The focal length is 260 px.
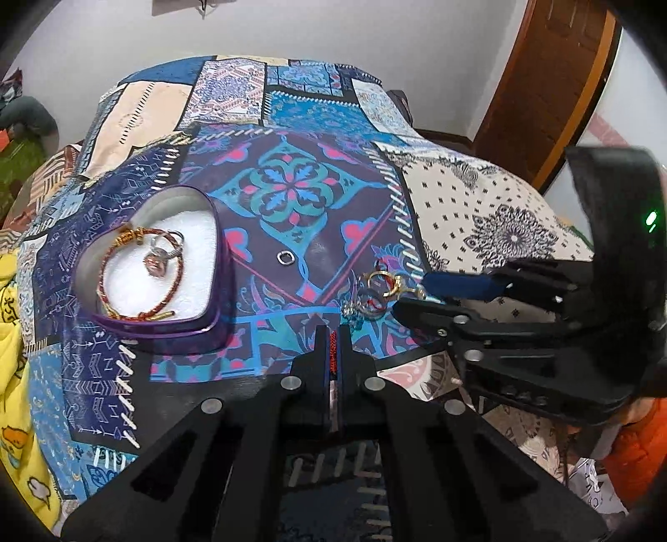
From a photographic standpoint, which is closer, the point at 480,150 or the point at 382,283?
the point at 382,283

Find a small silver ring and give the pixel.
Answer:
(286,257)

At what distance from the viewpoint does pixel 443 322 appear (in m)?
0.13

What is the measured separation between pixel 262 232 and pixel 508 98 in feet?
6.96

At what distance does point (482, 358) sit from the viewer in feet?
0.29

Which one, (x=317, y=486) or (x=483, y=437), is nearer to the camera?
(x=483, y=437)

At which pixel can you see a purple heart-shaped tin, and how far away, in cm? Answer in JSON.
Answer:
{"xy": [217, 288], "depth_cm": 10.5}

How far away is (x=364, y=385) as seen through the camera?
7.6cm

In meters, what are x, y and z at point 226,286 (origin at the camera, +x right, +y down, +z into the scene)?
(-0.054, 0.009, 0.120)

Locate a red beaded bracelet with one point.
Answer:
[333,346]

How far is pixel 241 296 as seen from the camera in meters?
0.14

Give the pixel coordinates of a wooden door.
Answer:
[550,75]

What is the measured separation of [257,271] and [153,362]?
0.268 ft

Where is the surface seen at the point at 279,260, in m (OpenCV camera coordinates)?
(-0.034, -0.005, 0.155)

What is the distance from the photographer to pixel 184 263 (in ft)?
0.38

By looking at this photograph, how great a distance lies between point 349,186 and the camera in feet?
0.64

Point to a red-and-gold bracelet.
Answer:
(113,267)

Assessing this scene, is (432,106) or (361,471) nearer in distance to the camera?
(361,471)

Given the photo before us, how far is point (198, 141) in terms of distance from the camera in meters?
0.20

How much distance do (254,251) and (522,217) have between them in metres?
0.26

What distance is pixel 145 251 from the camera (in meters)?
0.11

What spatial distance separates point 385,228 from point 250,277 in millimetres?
107
